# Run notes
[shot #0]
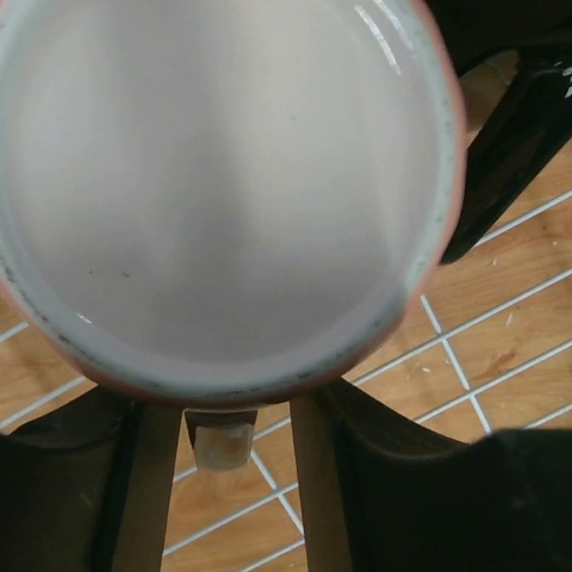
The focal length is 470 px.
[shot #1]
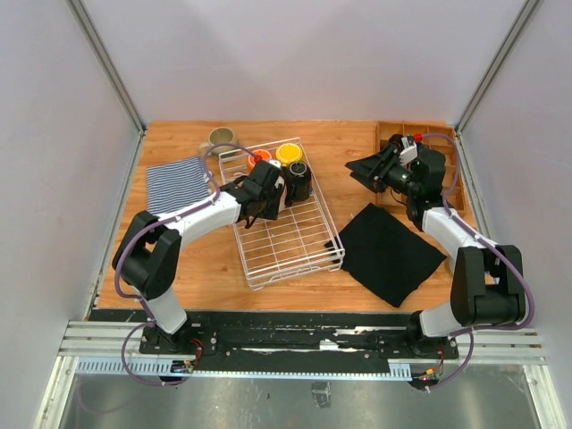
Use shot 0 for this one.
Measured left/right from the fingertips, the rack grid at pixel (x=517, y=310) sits 5in right.
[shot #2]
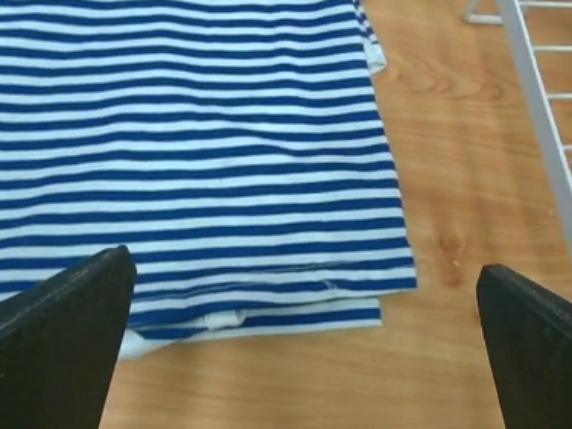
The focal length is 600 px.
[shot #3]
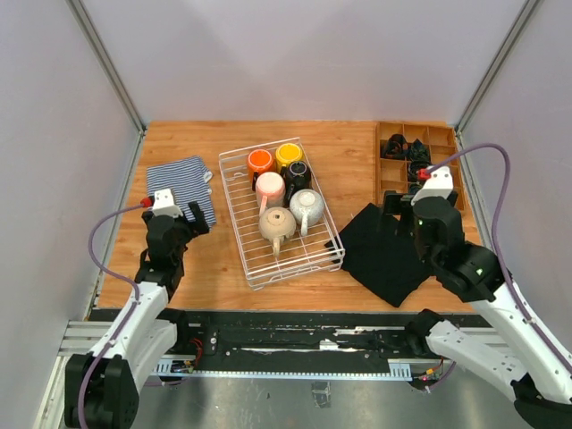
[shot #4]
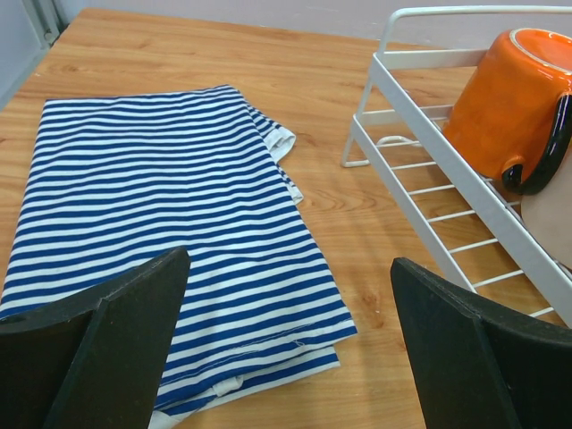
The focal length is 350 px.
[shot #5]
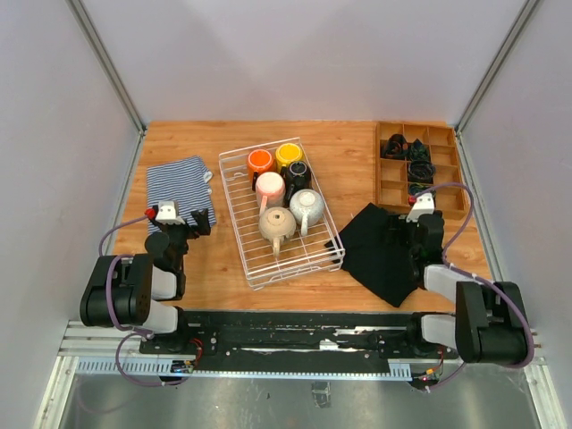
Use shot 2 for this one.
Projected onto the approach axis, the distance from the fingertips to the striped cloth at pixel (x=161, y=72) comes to 6in.
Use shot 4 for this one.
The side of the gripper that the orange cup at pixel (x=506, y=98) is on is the right.
